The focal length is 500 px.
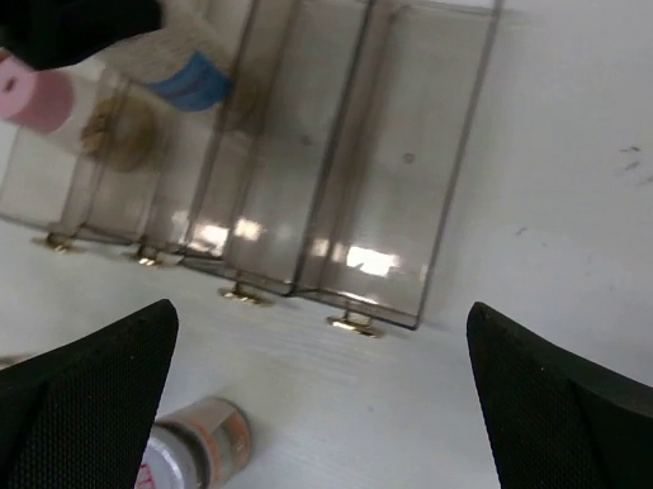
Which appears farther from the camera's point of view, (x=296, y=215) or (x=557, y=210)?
(x=296, y=215)

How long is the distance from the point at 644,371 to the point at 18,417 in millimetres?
344

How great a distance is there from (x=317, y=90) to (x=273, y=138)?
0.163ft

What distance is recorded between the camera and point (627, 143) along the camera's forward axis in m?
0.321

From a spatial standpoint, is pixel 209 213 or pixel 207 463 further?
pixel 209 213

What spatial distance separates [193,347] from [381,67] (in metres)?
0.257

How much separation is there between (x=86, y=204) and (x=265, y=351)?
0.656ft

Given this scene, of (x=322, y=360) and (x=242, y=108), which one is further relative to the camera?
(x=242, y=108)

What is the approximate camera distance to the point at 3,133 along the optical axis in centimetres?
45.4

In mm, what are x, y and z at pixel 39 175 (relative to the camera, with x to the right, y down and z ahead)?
(-251, -60, 439)

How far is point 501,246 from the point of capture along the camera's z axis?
336mm

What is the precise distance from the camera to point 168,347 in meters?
0.143

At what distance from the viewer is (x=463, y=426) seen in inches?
13.10

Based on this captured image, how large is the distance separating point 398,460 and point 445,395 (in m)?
0.056

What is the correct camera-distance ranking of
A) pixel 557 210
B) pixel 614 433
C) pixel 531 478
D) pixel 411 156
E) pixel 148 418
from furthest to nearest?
pixel 411 156
pixel 557 210
pixel 148 418
pixel 531 478
pixel 614 433

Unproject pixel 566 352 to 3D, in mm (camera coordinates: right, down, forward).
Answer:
(49, 22, 101)

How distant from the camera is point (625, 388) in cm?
8.1

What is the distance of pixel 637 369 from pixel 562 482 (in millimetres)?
278

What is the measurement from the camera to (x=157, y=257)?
0.359 meters

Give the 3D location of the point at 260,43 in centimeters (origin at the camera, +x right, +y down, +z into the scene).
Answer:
(-5.2, -15.9, 39.5)

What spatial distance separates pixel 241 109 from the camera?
15.49 inches

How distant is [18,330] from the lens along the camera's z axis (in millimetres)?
432

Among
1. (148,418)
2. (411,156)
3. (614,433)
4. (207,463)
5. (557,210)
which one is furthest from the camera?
(411,156)
